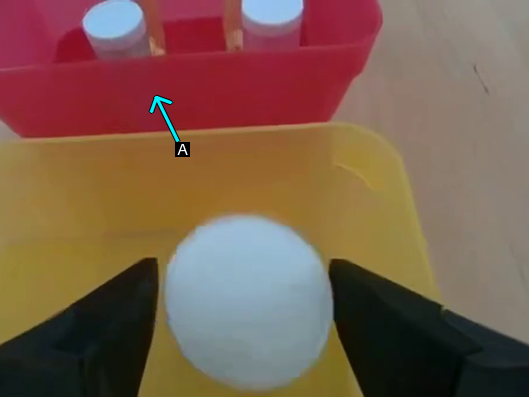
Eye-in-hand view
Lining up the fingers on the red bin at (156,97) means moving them 0.04m to the left and 0.04m up.
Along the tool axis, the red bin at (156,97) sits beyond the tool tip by 0.08m.
